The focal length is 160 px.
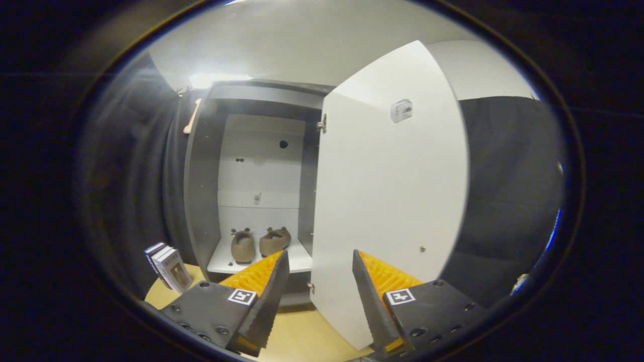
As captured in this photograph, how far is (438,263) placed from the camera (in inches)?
5.66

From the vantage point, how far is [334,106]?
1.293 ft

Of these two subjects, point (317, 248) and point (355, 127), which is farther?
point (317, 248)

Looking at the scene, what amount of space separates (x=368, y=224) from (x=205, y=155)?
1.737ft

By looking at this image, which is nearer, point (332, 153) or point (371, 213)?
point (371, 213)

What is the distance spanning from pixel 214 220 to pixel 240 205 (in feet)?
0.468

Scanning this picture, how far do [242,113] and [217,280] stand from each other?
0.777m

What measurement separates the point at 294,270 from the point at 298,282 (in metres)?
0.252

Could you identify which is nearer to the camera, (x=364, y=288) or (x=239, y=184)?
(x=364, y=288)

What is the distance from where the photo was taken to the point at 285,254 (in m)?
0.139

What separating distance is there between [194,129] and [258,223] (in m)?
0.502

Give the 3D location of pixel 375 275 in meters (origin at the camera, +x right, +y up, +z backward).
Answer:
(0.035, -0.070, -0.096)

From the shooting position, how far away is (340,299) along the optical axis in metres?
0.315

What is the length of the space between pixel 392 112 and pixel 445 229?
8.27 inches

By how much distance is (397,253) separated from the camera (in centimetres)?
20.7

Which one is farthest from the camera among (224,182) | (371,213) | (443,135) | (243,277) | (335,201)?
(224,182)

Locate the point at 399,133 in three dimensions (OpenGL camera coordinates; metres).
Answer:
(0.109, 0.091, -0.216)

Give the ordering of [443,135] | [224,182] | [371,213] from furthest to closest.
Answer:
[224,182], [371,213], [443,135]

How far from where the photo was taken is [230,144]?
604mm

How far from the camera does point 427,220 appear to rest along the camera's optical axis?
0.563 ft

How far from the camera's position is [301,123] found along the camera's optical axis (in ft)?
2.378

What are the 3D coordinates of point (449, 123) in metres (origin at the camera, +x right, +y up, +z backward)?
(0.148, 0.087, -0.141)

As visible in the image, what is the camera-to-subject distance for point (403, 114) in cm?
20.5
